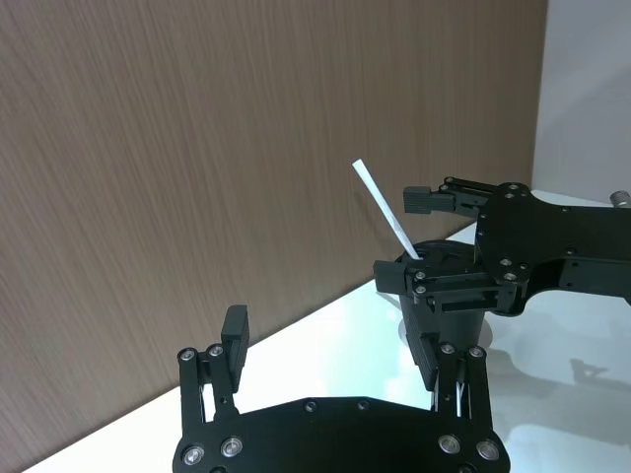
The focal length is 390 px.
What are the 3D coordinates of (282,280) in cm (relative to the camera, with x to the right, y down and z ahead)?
(-3.7, 4.8, 44.8)

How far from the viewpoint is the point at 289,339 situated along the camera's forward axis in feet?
1.471

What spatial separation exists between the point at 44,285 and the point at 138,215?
9.0 centimetres

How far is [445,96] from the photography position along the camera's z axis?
1.691ft

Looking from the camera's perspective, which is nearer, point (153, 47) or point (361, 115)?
point (153, 47)

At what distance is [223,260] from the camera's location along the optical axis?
0.396 meters

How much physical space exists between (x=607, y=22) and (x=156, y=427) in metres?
0.756

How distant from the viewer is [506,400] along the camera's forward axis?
33.2 cm

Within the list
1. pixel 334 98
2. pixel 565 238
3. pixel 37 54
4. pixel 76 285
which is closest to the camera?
pixel 565 238

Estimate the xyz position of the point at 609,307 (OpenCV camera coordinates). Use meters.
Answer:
(0.318, 0.075, 0.414)

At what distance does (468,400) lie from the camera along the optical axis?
138 millimetres

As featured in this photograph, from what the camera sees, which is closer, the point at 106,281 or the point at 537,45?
the point at 106,281

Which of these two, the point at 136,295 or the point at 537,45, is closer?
the point at 136,295

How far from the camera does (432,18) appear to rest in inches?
18.16

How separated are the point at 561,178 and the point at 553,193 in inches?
1.22

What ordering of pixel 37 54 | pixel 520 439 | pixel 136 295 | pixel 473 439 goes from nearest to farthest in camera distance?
pixel 473 439, pixel 37 54, pixel 520 439, pixel 136 295

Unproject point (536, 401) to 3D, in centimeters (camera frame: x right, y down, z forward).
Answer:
(18.9, 13.9, 32.6)

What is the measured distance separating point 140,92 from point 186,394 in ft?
0.839

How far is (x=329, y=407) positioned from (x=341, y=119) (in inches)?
14.14

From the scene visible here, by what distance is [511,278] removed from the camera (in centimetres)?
18.6

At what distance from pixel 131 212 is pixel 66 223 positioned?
4.9 centimetres

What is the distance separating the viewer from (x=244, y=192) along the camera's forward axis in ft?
1.270

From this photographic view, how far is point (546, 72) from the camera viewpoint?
2.035 ft
